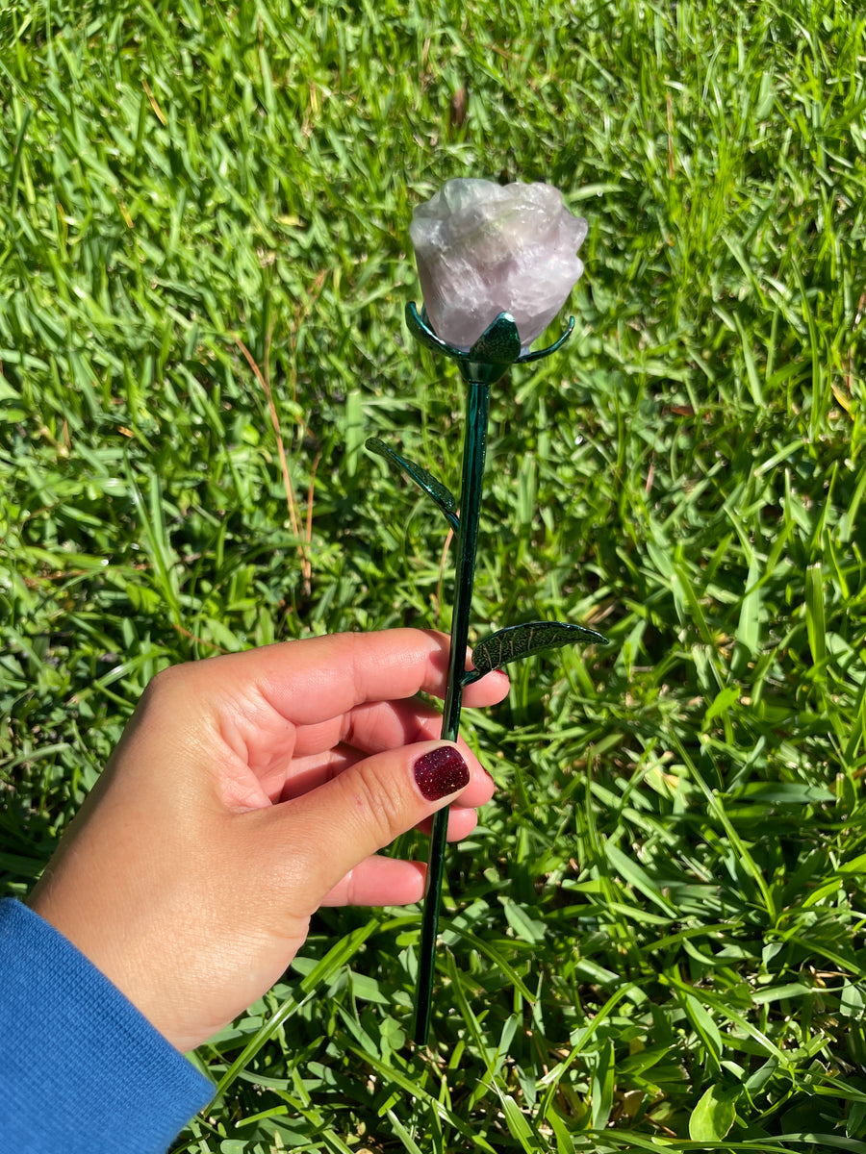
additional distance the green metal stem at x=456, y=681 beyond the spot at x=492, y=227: 5.8 centimetres.
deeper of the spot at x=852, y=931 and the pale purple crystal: The spot at x=852, y=931.
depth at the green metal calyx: 33.6 centimetres.
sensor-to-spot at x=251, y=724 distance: 42.3 centimetres.
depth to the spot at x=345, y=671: 44.2 centimetres.
